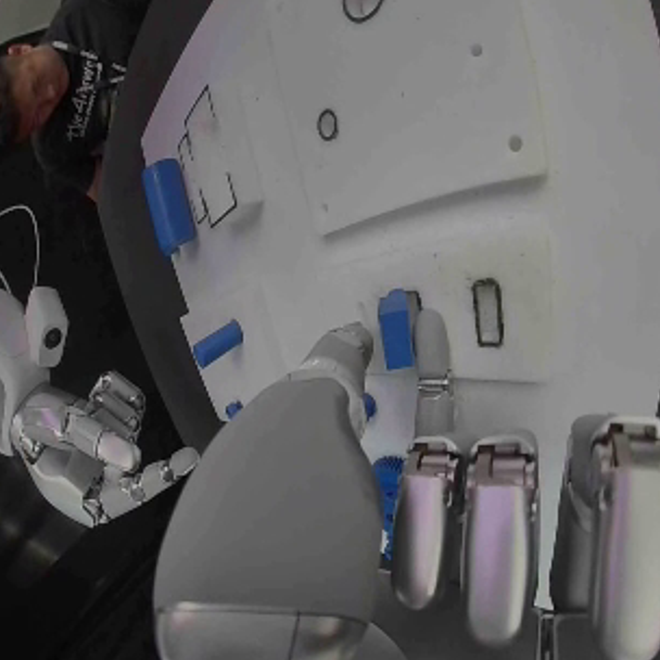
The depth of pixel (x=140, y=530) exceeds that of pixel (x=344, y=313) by 80.6 cm.
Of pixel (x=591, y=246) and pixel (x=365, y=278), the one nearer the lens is pixel (x=591, y=246).
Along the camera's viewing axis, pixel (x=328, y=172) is 14.2 cm out.
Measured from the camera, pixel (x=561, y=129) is 8.0 cm away.
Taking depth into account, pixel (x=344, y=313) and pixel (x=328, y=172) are 6.0 cm apart.
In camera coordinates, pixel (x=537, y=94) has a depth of 8.0 cm.
